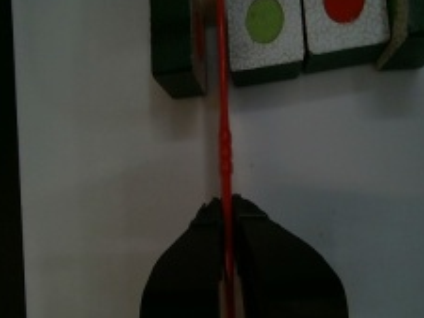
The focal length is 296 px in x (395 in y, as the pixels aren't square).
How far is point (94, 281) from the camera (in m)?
0.18
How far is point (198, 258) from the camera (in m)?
0.09
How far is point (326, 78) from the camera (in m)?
0.16
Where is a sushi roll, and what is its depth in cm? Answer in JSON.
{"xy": [285, 19], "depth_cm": 13.8}
